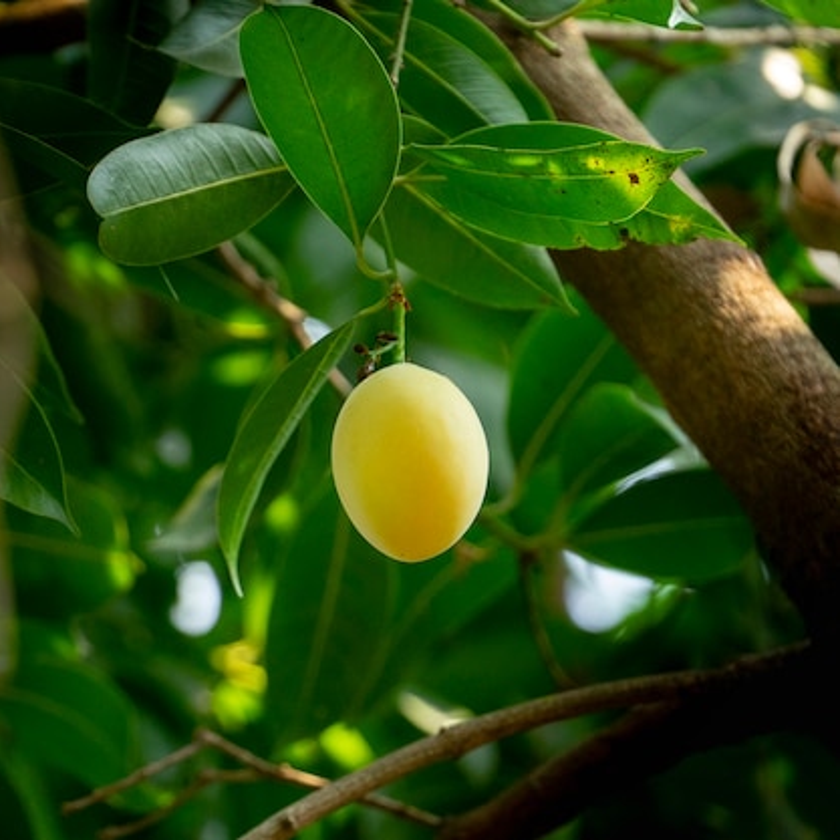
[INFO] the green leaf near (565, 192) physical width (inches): 1.2
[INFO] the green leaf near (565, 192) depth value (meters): 0.570
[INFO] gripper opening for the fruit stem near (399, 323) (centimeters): 0.3
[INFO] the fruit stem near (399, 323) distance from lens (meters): 0.591
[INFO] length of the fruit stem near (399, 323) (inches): 0.8
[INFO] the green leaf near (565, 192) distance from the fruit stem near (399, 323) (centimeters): 5.6
